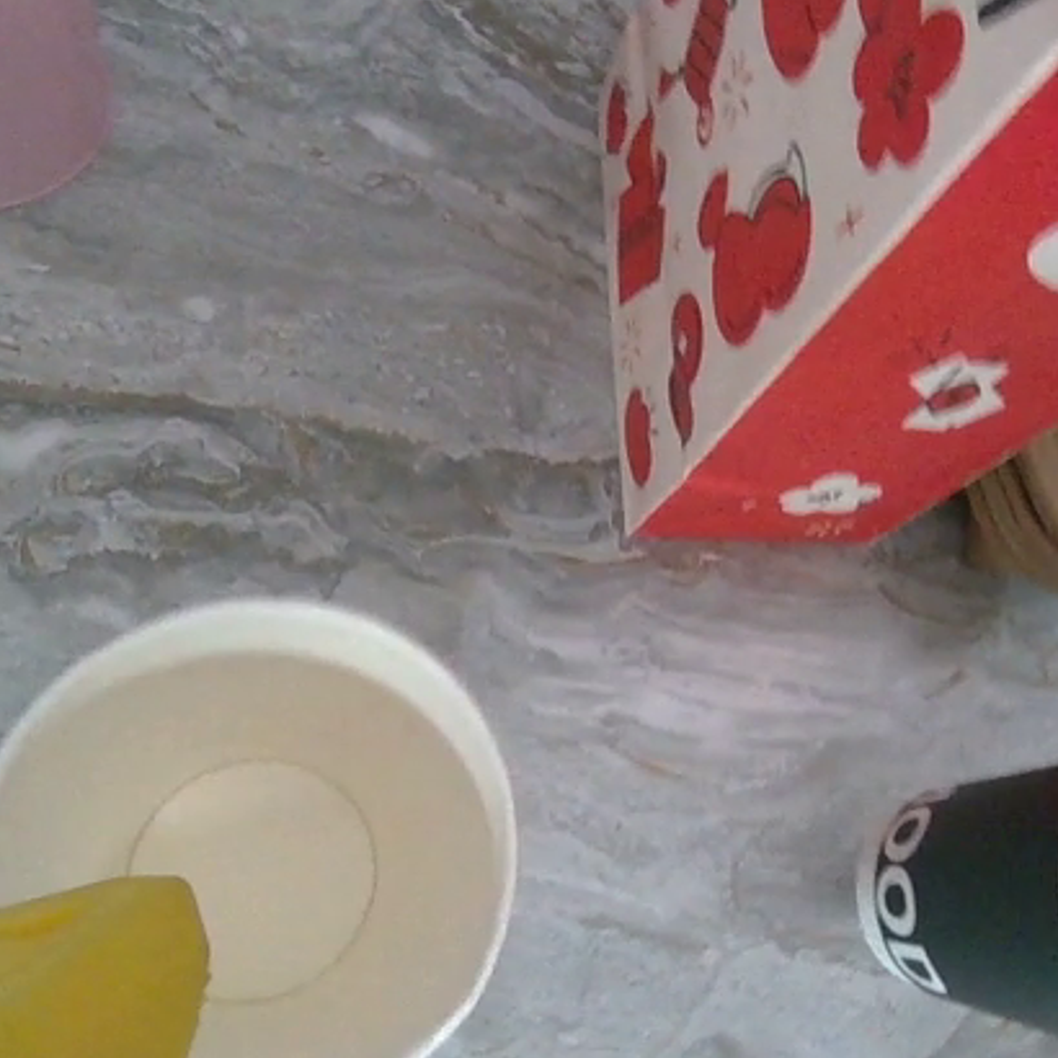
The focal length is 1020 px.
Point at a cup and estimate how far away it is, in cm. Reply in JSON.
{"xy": [269, 752], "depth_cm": 26.2}
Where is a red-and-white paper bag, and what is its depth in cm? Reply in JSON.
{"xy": [935, 179], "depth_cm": 21.3}
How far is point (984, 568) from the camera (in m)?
0.451
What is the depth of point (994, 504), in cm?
39.6
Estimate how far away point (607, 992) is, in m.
0.336
